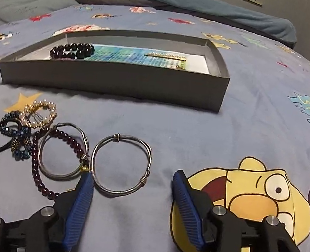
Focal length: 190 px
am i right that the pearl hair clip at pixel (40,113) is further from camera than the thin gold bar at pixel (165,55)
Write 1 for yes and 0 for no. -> 0
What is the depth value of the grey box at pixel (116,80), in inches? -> 6.8
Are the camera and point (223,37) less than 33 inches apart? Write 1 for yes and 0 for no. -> 1
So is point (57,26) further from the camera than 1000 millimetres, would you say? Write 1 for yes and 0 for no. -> 0
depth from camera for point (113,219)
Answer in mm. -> 101
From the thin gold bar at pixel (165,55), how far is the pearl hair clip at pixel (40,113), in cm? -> 21.6
